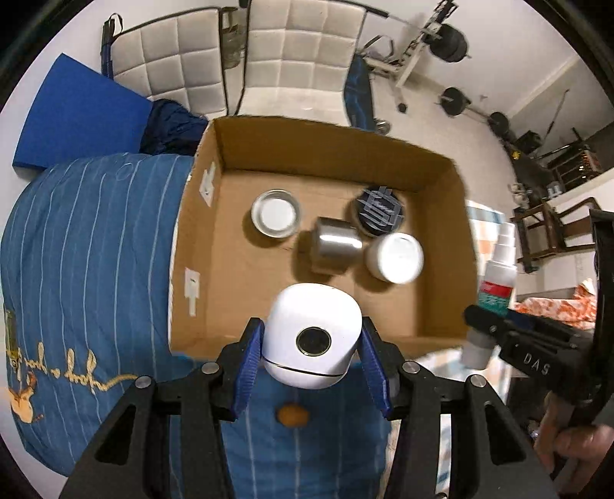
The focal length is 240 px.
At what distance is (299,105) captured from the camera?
0.724 meters

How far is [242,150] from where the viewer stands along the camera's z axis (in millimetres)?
269

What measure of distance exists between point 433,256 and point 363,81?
1.370 meters

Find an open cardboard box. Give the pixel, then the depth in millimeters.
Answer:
[330, 150], 273 millimeters

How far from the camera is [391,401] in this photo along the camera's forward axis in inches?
2.45

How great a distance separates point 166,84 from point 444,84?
7.343ft

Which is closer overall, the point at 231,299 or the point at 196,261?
the point at 196,261

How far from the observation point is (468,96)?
4.933 feet

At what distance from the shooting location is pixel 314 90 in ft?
2.451

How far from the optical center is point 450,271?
0.918 feet

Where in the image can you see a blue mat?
[80,118]

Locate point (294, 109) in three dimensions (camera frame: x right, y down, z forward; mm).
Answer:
(-51, -535, 717)

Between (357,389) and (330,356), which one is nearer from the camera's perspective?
(330,356)

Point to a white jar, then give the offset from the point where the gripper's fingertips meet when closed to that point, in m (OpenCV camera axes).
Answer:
(395, 257), offset (0.107, -0.039, 0.152)

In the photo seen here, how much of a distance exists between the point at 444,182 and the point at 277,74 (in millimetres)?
749

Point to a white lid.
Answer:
(276, 212)

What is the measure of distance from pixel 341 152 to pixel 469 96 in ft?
8.072

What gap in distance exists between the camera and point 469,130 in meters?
1.553

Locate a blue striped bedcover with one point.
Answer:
(88, 245)

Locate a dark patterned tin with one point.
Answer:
[377, 210]

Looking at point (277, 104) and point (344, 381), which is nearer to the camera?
point (344, 381)

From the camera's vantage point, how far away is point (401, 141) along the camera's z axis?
248mm

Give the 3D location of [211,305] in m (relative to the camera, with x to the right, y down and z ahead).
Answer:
(-0.122, 0.055, 0.274)
